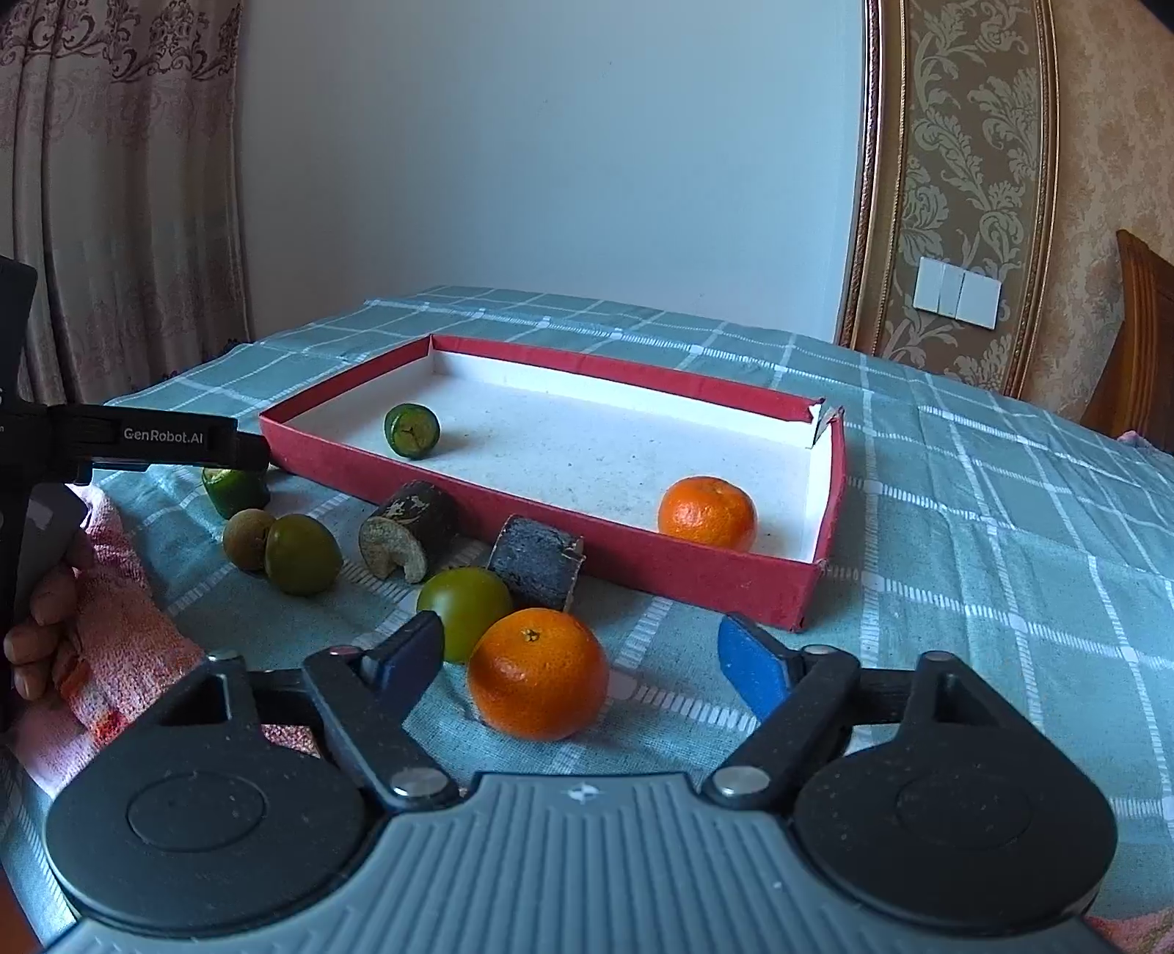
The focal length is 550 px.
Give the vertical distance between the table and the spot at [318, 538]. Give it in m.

0.024 meters

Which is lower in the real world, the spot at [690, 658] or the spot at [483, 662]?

the spot at [690, 658]

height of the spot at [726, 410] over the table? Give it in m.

0.016 meters

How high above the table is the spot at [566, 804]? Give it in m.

0.099 meters

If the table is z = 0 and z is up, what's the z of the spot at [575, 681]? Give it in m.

0.029 meters

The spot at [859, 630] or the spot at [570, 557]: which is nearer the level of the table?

the spot at [859, 630]

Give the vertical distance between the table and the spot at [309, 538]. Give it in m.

0.025 meters

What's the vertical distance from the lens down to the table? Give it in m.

0.156 meters

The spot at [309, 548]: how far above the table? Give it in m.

0.023 meters

